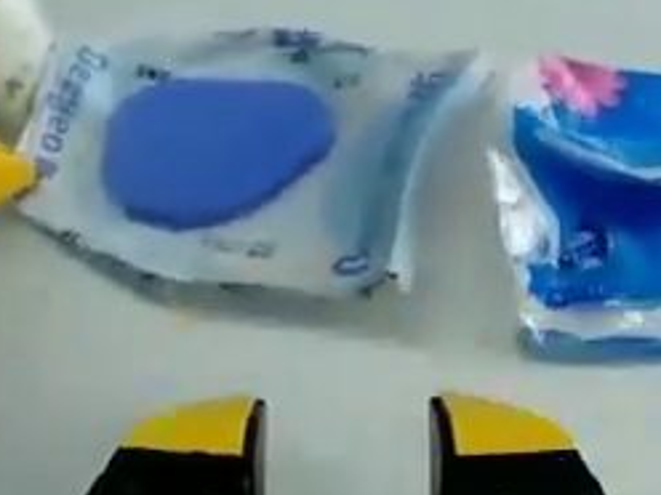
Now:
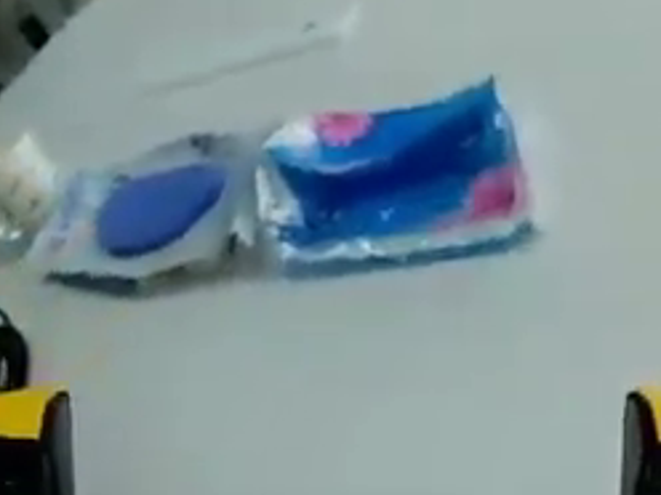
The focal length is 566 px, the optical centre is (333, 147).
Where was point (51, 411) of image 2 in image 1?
on the gripper
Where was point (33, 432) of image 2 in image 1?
on the gripper
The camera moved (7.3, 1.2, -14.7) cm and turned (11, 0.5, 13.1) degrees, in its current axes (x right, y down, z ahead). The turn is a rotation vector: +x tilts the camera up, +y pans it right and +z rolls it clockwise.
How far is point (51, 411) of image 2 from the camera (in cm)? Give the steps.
Same point in image 1: it moves with the camera, so can't triangulate
Estimated depth: about 8.9 cm
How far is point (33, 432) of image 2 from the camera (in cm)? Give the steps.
Same point in image 1: it moves with the camera, so can't triangulate
Estimated depth: about 8.1 cm
